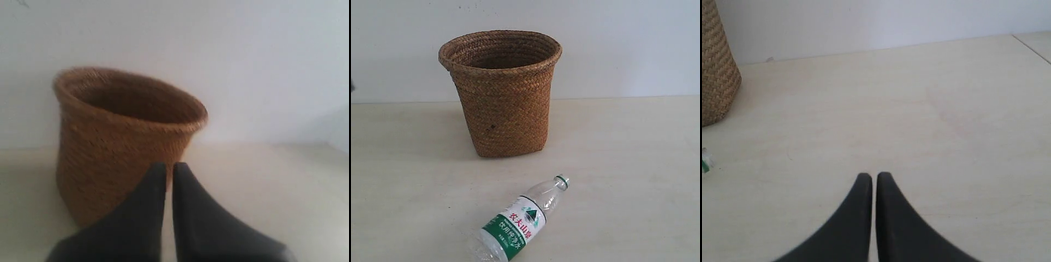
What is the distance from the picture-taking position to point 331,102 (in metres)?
0.96

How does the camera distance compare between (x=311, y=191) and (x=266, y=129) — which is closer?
(x=311, y=191)

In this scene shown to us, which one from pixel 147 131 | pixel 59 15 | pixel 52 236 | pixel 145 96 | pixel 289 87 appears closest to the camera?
pixel 147 131

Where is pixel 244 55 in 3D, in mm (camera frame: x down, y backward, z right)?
(-165, -707, 187)

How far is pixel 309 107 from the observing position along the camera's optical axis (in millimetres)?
922

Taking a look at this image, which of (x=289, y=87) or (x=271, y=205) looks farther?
(x=289, y=87)

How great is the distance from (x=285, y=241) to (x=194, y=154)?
31.1cm

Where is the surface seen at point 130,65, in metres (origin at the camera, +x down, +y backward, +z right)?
(-0.118, -0.594, -0.095)

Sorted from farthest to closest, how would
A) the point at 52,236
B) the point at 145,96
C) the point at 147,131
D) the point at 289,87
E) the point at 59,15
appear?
the point at 289,87
the point at 145,96
the point at 59,15
the point at 52,236
the point at 147,131

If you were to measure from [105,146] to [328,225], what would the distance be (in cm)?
58.5

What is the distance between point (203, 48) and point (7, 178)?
1.634 ft

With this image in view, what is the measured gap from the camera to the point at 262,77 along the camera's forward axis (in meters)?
0.77

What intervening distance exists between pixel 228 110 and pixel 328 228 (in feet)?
1.24

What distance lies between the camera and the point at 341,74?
0.90 metres

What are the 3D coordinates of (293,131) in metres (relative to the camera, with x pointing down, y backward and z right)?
(0.044, -0.963, 0.428)

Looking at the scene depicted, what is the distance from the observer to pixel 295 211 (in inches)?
26.25

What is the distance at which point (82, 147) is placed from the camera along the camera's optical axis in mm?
388

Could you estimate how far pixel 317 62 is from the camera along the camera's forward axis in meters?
0.82

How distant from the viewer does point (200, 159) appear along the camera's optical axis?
76.0 cm

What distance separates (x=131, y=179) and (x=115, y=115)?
11.2 centimetres

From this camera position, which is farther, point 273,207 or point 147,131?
point 273,207

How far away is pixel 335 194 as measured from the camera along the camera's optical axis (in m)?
0.80

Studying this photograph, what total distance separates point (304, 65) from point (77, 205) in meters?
0.73
